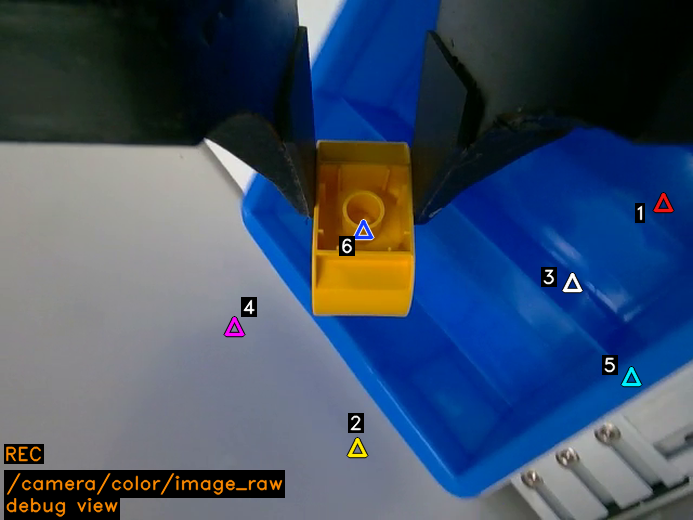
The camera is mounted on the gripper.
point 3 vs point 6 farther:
point 3
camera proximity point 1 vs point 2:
point 1
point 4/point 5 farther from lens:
point 4
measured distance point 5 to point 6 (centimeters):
10.4
